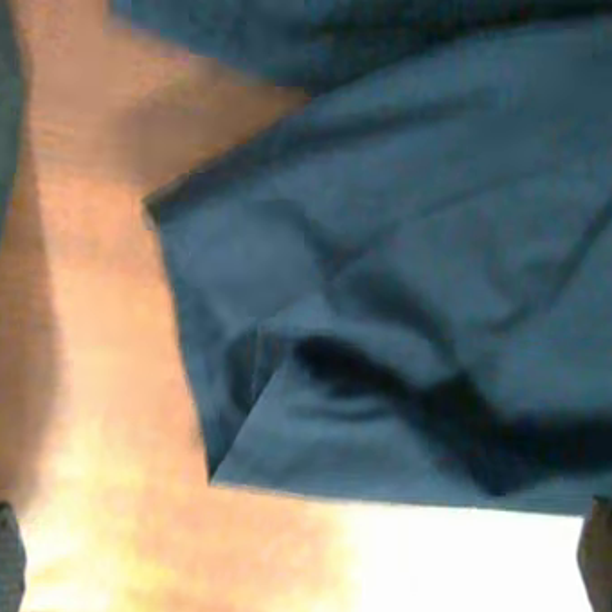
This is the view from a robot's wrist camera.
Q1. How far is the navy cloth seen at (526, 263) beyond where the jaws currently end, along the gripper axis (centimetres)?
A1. Around 24.1 cm to go.

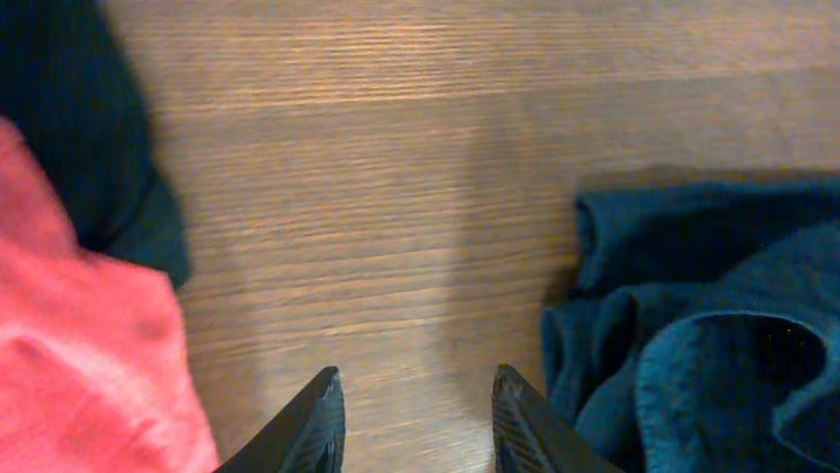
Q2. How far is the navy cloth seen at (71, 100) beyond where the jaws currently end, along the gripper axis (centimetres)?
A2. Around 8.9 cm to go.

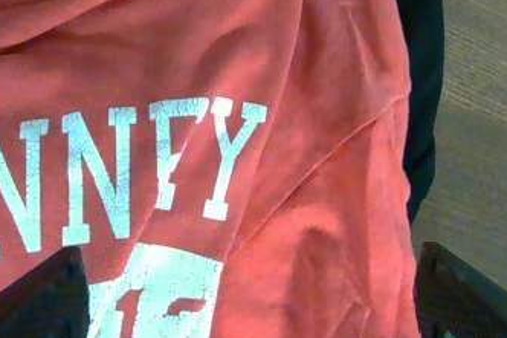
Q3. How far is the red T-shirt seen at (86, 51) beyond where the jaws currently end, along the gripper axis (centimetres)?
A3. Around 8.6 cm to go.

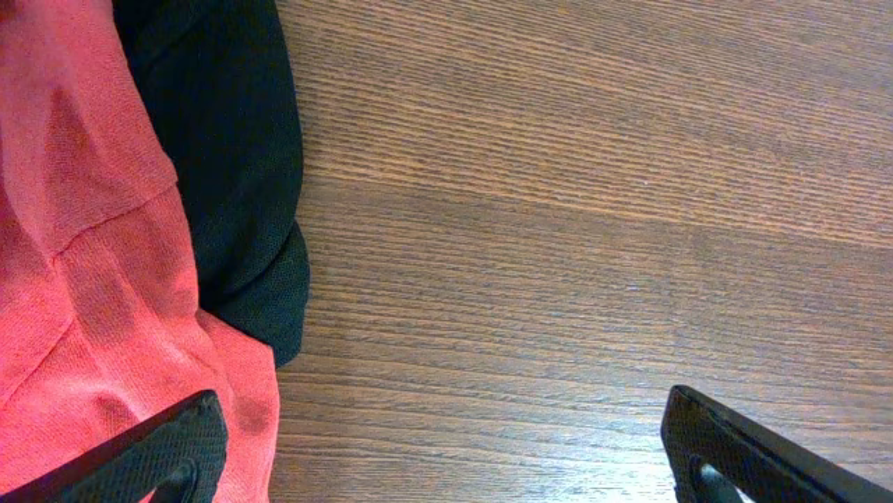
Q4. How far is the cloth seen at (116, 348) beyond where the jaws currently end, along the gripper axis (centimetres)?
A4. Around 2.3 cm to go.

